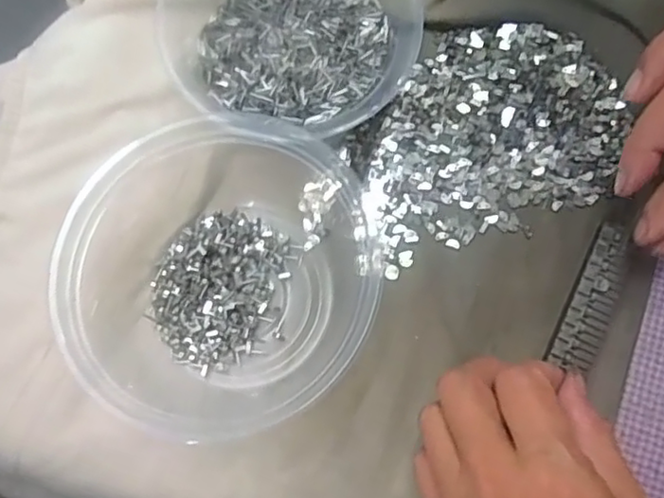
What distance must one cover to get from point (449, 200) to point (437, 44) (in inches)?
3.46

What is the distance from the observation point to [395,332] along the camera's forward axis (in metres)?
0.29

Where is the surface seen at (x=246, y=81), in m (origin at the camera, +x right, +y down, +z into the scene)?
(-0.042, -0.083, 0.306)

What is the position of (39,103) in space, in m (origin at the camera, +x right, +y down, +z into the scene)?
(-0.162, -0.080, 0.337)

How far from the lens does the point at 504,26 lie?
32.7 cm

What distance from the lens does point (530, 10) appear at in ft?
1.07

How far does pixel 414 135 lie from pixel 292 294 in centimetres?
10.2

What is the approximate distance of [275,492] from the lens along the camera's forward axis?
0.28 meters

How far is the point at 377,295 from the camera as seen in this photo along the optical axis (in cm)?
29.6

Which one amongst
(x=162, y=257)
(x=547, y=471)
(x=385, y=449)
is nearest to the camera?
(x=547, y=471)

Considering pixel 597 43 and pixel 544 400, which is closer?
pixel 544 400

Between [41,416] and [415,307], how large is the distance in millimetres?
183

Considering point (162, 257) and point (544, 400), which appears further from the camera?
point (162, 257)

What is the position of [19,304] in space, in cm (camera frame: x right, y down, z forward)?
(-15.7, 2.8, 30.5)

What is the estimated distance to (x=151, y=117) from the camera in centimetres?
33.3

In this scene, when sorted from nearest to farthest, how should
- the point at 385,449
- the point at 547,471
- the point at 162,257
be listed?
1. the point at 547,471
2. the point at 385,449
3. the point at 162,257

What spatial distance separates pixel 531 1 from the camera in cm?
32.7

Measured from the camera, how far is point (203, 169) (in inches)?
12.32

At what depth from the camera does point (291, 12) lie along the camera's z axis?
0.32 meters

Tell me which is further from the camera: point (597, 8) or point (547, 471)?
point (597, 8)

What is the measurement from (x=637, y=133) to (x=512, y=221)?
0.07m

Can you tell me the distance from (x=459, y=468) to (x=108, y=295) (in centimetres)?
17.9

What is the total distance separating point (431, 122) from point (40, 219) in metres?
0.21
